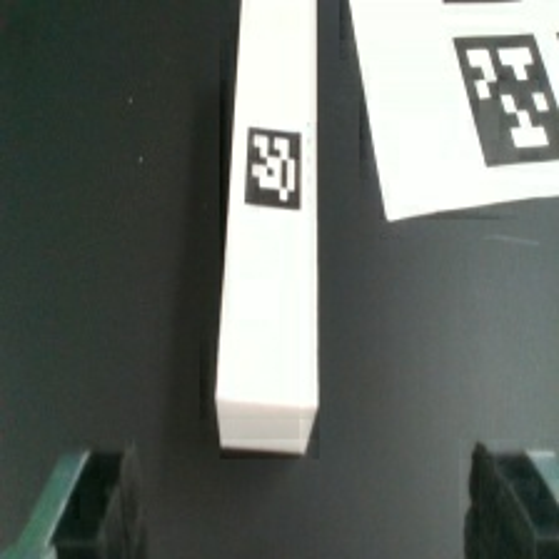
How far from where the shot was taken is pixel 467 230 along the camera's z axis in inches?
6.87

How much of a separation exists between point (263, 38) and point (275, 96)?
0.017m

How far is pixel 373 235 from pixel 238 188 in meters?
0.065

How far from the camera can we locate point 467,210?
17.7 cm

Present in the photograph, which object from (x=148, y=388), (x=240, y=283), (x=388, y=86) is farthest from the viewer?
(x=388, y=86)

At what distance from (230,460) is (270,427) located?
0.079ft

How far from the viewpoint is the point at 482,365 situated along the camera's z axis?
157mm

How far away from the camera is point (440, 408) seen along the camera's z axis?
15.1 centimetres

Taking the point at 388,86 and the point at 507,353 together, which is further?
the point at 388,86

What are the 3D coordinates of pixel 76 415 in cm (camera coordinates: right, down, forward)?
(-7.4, 2.8, 14.1)

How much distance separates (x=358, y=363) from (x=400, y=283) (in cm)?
2.9

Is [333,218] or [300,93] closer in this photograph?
[300,93]

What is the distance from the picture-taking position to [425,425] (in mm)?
149

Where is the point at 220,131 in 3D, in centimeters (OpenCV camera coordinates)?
(-2.9, -3.7, 18.0)

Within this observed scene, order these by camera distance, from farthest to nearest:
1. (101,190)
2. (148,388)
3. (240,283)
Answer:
(101,190) → (148,388) → (240,283)

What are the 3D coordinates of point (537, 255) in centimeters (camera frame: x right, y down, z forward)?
(11.1, -0.5, 17.3)

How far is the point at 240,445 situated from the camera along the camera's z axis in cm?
13.4

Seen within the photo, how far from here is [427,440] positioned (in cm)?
14.7

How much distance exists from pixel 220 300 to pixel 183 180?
3.7cm

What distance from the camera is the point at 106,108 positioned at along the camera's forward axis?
0.179 meters

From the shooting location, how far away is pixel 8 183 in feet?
0.541

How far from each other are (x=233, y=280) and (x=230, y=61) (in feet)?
0.298

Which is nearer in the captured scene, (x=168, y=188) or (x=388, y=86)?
(x=168, y=188)
